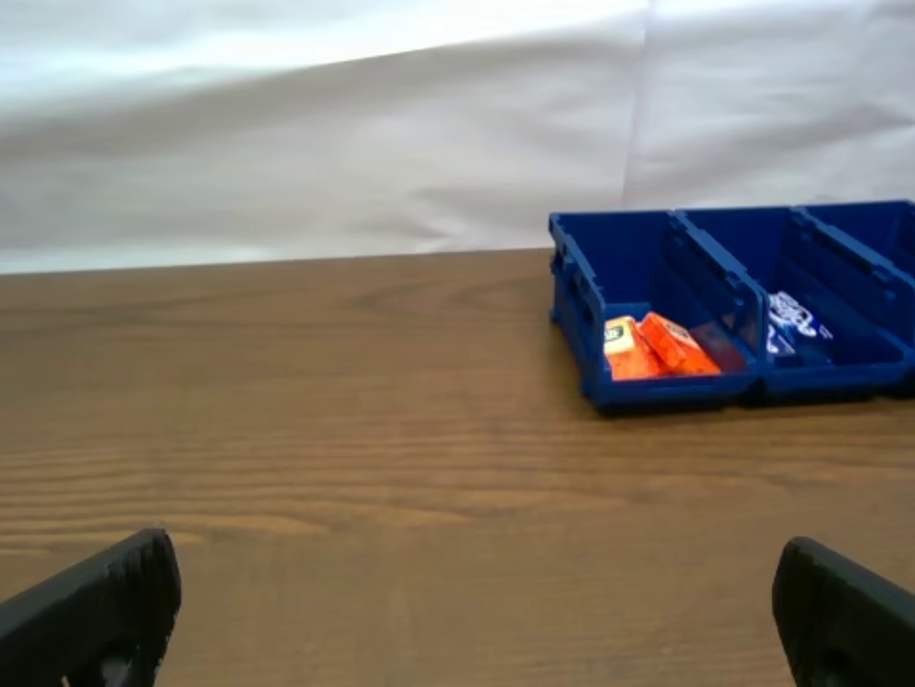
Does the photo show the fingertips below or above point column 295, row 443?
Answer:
Below
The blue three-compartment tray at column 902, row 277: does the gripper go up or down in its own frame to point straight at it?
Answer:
Down
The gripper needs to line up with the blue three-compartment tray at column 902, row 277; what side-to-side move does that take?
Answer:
24.8 cm to the right
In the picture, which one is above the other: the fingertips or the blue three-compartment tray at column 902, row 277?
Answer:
The blue three-compartment tray at column 902, row 277
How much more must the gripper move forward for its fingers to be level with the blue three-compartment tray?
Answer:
Around 29.7 cm
